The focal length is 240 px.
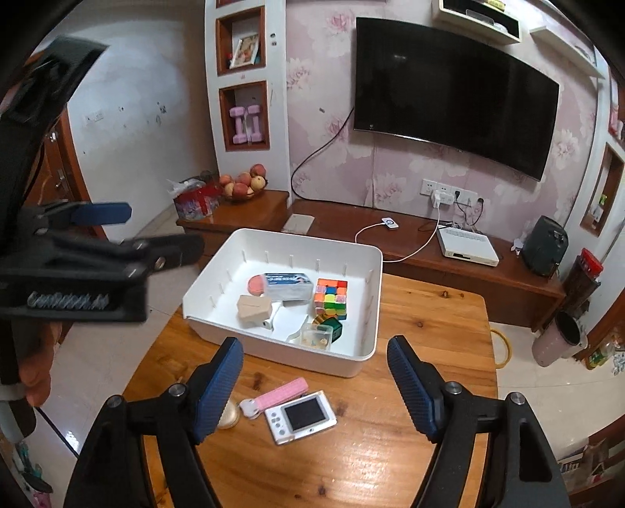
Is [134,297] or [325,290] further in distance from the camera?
[325,290]

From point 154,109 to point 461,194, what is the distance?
8.310ft

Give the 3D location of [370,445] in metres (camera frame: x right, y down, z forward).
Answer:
(0.078, 0.243, 0.279)

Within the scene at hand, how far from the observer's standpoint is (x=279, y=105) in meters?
0.958

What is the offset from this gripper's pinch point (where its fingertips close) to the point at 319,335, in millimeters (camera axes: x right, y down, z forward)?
(4, 51, 220)

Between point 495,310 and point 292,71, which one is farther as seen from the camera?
point 495,310

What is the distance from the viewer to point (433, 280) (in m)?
1.062

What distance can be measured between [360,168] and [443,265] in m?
0.664

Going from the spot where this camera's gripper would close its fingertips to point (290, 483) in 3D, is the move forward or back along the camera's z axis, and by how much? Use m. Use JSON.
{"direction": "forward", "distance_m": 0.108}

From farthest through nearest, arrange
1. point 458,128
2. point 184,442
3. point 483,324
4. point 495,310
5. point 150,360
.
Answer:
point 495,310 > point 458,128 > point 483,324 > point 150,360 > point 184,442

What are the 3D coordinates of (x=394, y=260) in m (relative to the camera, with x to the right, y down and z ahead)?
(0.351, -0.068, 1.042)

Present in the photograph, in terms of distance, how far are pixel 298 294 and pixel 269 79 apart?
1.082 meters

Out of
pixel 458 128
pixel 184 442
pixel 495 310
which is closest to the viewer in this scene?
pixel 184 442

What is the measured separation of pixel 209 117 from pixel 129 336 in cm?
243.6

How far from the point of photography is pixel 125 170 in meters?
1.425

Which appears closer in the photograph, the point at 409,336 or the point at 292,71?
the point at 409,336

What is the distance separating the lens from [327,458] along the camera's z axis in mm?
267

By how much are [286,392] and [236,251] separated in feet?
1.064

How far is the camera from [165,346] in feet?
1.269

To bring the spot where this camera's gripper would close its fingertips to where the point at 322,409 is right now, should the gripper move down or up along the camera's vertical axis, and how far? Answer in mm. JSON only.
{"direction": "down", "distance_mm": 149}

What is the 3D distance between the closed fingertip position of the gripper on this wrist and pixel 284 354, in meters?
0.230

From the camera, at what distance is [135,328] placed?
3.773 ft

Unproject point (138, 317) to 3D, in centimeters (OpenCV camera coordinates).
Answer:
(-6.3, 1.5, 6.8)

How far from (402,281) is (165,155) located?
241.1 cm

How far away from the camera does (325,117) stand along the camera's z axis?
1.041 metres

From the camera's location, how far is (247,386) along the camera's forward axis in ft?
1.140

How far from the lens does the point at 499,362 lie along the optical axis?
0.981 metres
